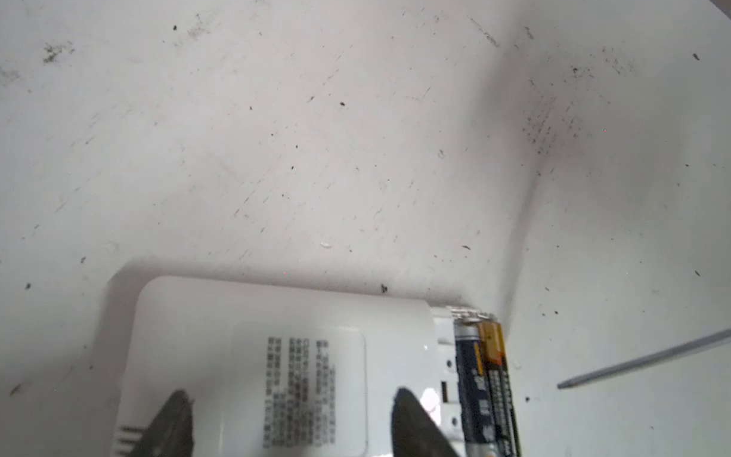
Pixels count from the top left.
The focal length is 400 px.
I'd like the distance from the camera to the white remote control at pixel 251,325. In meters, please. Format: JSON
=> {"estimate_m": 0.115}
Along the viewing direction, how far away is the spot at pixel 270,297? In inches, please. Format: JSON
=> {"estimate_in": 4.7}
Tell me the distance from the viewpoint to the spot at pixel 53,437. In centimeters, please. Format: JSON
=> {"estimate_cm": 10.0}
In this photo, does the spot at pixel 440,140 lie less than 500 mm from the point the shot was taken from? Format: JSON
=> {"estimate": true}
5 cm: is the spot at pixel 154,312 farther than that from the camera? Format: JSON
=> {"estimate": true}
